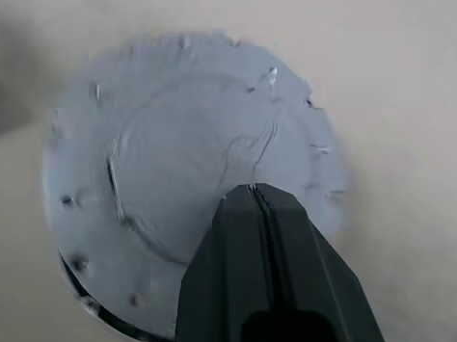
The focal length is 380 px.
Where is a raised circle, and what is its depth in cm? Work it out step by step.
Position in the image: (184, 165)
Edges: (59, 253), (307, 84)
Size in pixels = √((307 - 59)² + (253 - 84)²) = 300 px
Actual size ≈ 8.6 cm
Depth = focal length × actual size / size in pixels = 380 × 8.6 / 300 = 10.9 cm
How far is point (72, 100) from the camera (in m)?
0.107
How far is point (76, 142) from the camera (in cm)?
10.3
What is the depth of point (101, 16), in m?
0.222
